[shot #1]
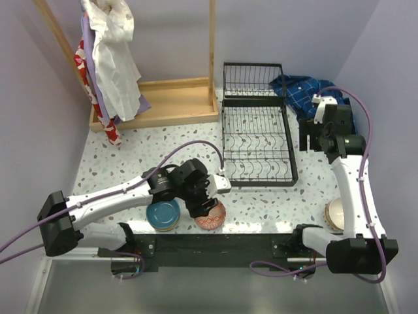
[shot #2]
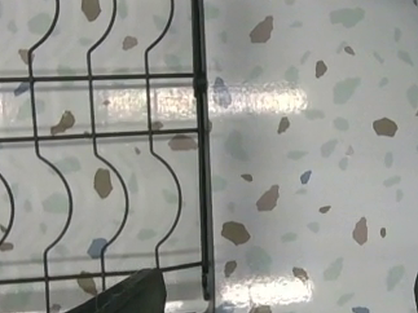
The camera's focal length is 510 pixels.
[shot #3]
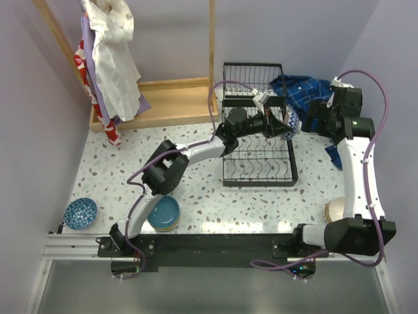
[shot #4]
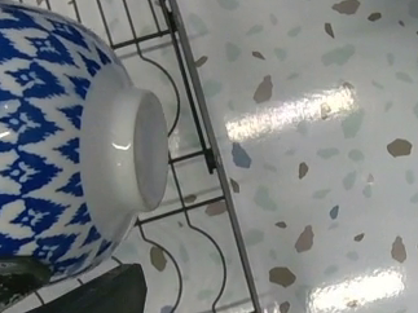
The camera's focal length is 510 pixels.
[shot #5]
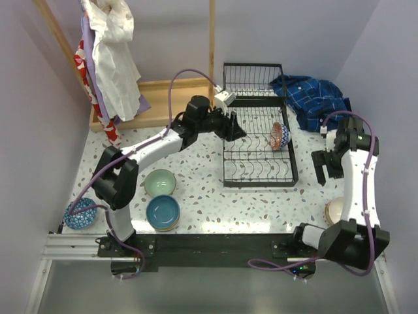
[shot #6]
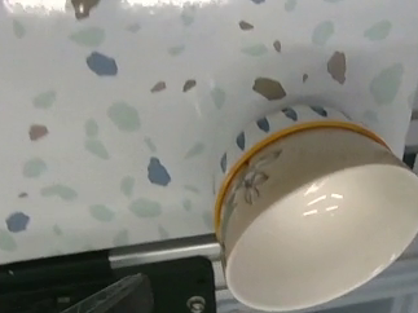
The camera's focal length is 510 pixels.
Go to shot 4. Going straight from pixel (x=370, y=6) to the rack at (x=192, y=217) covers 21 cm.
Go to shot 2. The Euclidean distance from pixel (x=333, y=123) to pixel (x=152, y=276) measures 26 cm.
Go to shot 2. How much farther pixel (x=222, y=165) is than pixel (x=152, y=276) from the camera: 23 cm.
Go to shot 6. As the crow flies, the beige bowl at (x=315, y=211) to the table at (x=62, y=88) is 16 cm.
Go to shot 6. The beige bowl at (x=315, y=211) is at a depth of 30 cm.
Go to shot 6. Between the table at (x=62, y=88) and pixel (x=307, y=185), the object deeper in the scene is the table at (x=62, y=88).
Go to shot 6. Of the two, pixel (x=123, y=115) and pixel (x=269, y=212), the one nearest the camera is pixel (x=269, y=212).
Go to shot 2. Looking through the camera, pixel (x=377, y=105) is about 37 cm away.
